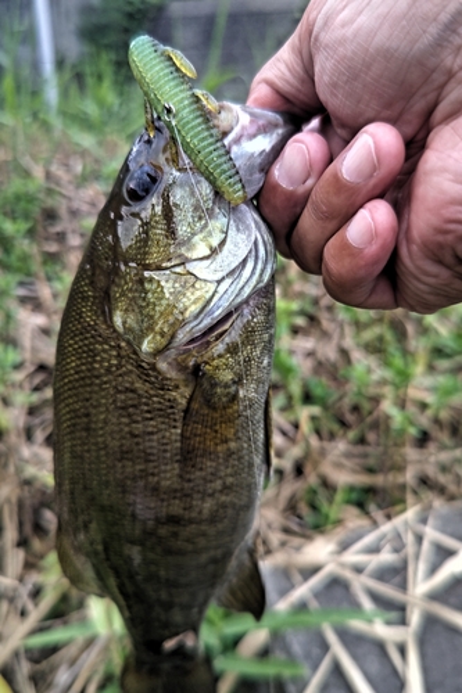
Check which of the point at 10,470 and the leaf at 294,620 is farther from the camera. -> the point at 10,470
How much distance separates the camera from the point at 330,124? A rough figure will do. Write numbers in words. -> six hundred seventy-two millimetres
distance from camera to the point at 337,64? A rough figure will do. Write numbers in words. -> six hundred thirty-four millimetres
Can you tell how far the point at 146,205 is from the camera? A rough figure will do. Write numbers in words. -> five hundred ninety-five millimetres
